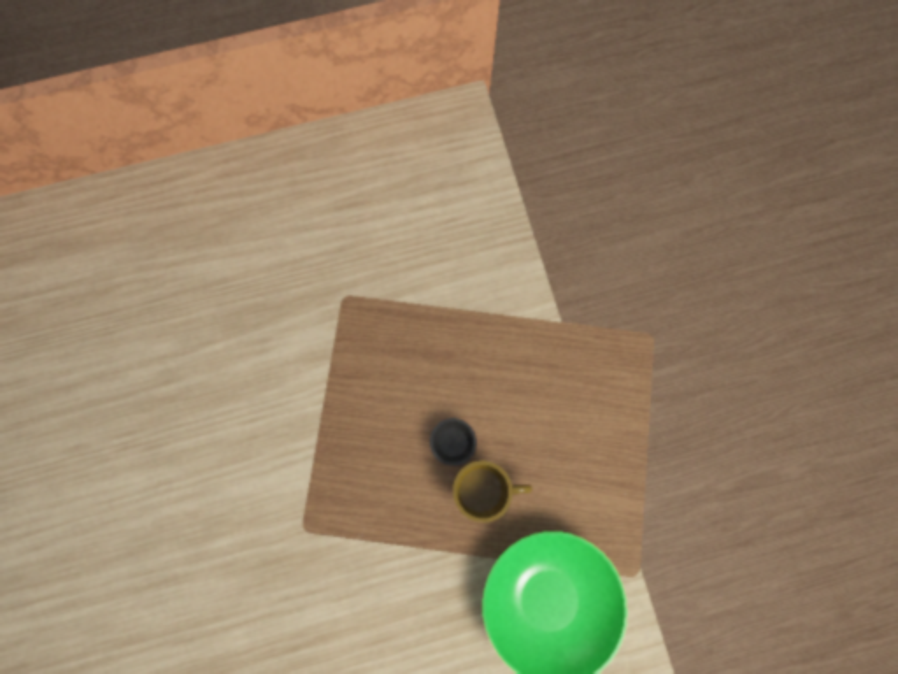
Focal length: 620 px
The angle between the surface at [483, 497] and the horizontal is 0°.
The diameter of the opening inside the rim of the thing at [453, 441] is 5.3 cm.
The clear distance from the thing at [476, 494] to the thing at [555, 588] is 3.8 cm.
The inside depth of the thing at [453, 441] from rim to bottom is 1.8 cm.
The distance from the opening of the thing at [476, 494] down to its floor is 5.6 cm.
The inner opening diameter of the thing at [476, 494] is 6.3 cm.
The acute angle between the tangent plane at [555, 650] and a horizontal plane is 34°.
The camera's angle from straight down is 12°.
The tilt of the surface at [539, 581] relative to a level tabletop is 0°.
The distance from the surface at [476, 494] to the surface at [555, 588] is 15.1 cm.
